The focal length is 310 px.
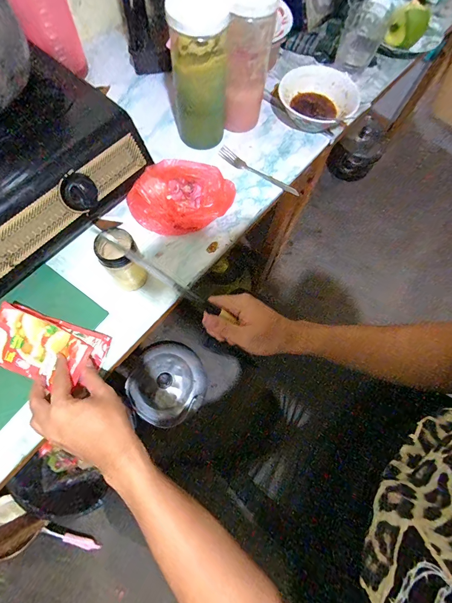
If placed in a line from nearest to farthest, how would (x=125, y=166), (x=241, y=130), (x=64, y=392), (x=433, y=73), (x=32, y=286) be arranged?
(x=64, y=392) < (x=125, y=166) < (x=32, y=286) < (x=241, y=130) < (x=433, y=73)

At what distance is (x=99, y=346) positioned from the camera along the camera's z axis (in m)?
0.442

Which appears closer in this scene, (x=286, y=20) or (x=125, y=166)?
(x=125, y=166)

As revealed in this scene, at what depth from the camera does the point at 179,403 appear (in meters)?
0.977

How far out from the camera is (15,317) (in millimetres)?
427

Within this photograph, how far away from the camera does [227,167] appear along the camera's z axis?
1.968 ft

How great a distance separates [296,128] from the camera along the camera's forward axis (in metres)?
0.642

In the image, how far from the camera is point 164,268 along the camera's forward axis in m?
0.514

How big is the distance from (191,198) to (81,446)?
1.404 feet

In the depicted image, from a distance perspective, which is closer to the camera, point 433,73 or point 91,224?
point 91,224

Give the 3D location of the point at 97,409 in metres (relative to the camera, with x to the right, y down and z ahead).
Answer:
(-0.150, 0.126, 0.357)

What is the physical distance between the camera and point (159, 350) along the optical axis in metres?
1.037

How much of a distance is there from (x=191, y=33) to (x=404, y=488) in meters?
0.616

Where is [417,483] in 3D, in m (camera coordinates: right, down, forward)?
(0.185, 0.176, 0.296)

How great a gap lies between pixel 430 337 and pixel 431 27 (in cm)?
83.6

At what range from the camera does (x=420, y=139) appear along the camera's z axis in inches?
61.72

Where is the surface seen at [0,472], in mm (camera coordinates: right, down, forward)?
(-289, 219, 391)

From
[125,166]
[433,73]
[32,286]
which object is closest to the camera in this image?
[125,166]

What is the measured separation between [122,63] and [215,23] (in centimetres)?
34.3

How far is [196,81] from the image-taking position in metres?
0.495

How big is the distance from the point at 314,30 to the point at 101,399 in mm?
906

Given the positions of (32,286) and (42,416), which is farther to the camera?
(32,286)

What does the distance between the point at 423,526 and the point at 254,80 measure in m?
0.651
